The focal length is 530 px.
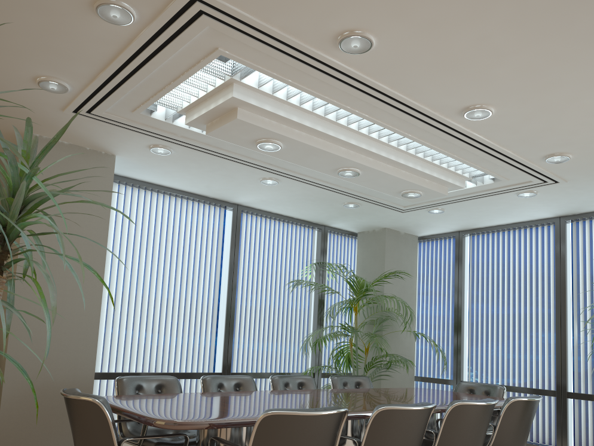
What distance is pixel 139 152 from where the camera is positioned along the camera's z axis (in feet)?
17.7

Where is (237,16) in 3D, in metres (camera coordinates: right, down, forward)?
(-0.33, -1.15, 3.09)

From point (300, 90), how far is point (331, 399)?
8.37 feet

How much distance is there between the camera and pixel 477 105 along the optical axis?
4012 millimetres

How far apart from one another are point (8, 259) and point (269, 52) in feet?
7.99

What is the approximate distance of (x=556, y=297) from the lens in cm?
677

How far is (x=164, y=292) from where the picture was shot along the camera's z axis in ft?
21.2

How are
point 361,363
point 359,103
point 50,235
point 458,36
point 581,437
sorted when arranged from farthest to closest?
point 361,363 → point 581,437 → point 50,235 → point 359,103 → point 458,36

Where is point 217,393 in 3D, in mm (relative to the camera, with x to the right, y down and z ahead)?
(-690, 1483, 4468)

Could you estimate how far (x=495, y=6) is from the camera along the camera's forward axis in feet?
9.53

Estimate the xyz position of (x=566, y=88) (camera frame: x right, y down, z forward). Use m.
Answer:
(1.83, -0.91, 3.69)

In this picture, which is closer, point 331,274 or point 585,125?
point 585,125

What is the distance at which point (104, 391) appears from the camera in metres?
5.82

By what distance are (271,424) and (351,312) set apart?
206 inches

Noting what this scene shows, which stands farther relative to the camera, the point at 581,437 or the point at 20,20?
the point at 581,437

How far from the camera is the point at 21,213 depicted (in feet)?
4.62

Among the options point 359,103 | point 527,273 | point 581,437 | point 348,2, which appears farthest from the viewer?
point 527,273

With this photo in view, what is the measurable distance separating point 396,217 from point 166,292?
3.33m

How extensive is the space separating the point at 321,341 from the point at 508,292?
277cm

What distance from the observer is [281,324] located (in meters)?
7.61

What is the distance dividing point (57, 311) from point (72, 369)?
58 cm

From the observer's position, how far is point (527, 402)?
175 inches
